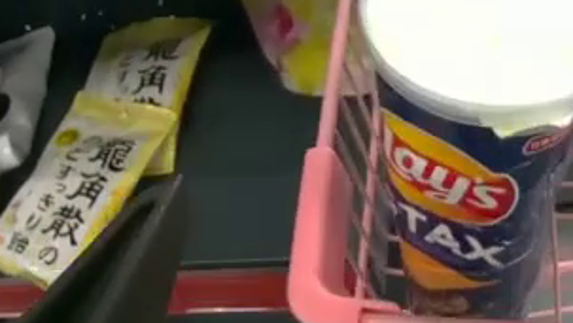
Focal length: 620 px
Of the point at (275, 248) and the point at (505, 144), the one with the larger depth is the point at (275, 248).
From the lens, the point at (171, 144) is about 60.5 cm away.
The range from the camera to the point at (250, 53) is 64.4 cm.
